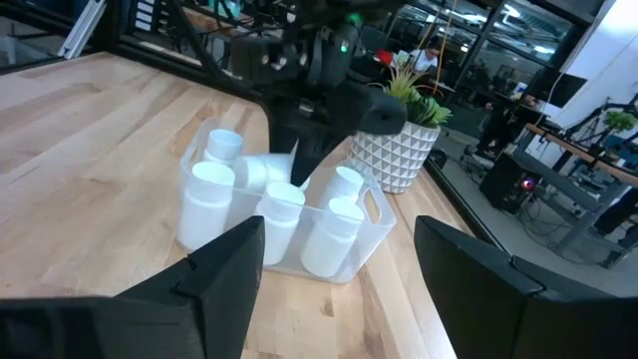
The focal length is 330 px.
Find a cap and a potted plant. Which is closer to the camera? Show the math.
Cap: pixel (224, 145), depth ~ 32.8 cm
Potted plant: pixel (393, 154), depth ~ 52.0 cm
Comparison: 32.8 < 52.0
Answer: cap
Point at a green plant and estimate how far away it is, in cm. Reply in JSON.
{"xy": [619, 121], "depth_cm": 261.2}
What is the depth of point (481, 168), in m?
3.596
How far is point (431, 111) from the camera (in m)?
0.508
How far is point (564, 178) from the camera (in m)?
2.927
